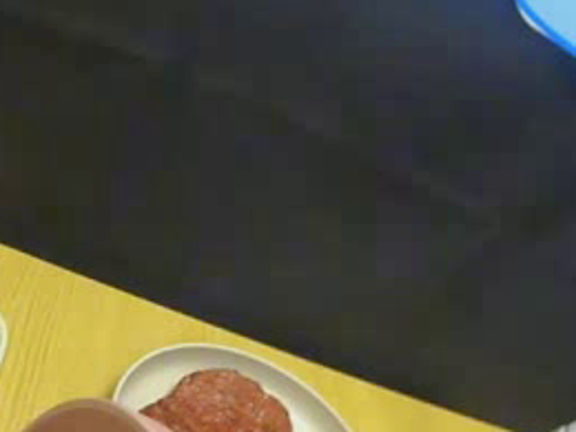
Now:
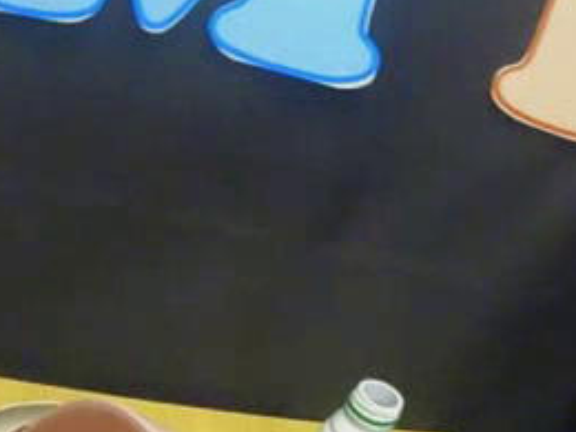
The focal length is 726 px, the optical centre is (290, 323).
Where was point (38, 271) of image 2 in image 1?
[234, 199]
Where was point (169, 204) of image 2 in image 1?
[404, 159]
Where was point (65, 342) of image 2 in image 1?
[231, 282]
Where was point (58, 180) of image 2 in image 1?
[297, 104]
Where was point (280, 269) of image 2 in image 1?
[484, 252]
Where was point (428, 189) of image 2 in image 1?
out of view
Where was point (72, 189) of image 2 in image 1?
[308, 117]
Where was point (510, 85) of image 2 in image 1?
out of view
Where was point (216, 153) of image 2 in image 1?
[472, 118]
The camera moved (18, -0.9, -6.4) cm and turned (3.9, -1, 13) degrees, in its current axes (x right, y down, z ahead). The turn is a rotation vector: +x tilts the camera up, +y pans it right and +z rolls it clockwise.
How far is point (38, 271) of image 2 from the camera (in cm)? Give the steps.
In image 1: (234, 199)
Lens distortion: too large to triangulate
Depth ≈ 64.9 cm
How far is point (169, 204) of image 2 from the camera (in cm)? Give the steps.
In image 1: (404, 159)
Lens distortion: too large to triangulate
Depth ≈ 64.2 cm
